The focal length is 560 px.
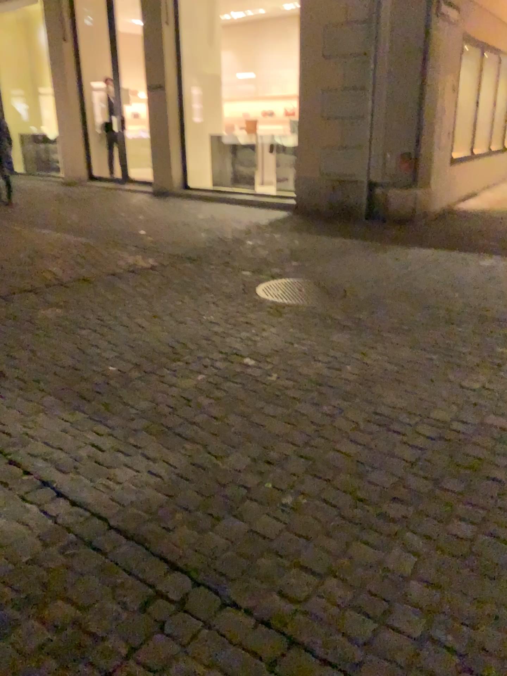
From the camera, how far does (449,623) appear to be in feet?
5.02

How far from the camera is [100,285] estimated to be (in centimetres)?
459

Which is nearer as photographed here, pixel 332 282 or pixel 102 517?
pixel 102 517

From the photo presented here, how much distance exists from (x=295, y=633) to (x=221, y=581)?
273 millimetres

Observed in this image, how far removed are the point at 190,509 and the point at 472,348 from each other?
213 centimetres

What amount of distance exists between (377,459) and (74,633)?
1.26 m

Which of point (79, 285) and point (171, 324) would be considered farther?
point (79, 285)

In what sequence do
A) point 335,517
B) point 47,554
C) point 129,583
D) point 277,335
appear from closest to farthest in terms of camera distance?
point 129,583 < point 47,554 < point 335,517 < point 277,335

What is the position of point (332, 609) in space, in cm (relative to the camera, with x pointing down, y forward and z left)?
(78, 158, -22)

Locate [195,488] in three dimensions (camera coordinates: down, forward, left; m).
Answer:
(0.58, 2.08, 0.21)

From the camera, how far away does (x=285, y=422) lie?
2504mm

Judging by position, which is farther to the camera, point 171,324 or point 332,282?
point 332,282

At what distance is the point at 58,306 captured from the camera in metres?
4.07

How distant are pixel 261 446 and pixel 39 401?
1148mm

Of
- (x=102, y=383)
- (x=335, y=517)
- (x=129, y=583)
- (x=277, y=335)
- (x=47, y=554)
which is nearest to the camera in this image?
(x=129, y=583)

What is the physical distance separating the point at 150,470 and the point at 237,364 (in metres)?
1.03

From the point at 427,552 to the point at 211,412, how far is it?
45.8 inches

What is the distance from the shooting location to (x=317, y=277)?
16.1ft

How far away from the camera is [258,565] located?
1.73m

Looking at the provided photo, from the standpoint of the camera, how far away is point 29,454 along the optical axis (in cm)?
231

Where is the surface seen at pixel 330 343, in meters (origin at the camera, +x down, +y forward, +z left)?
(0.08, 3.43, -0.47)

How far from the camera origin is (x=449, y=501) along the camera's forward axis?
198 centimetres

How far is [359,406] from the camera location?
104 inches
